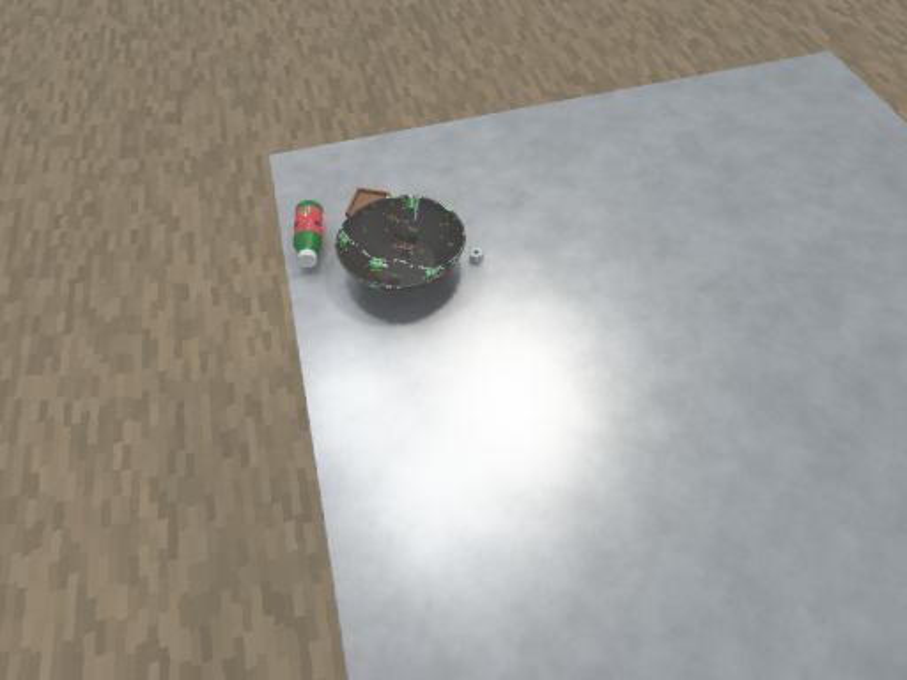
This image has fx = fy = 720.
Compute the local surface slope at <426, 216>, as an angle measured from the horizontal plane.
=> ~50 degrees
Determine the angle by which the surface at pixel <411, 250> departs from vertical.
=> ~89 degrees
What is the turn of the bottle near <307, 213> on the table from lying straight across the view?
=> ~85 degrees
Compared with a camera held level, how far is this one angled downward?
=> ~52 degrees
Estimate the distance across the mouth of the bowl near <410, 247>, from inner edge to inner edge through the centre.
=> ~200 mm
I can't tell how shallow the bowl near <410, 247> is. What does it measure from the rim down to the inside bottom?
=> ~55 mm
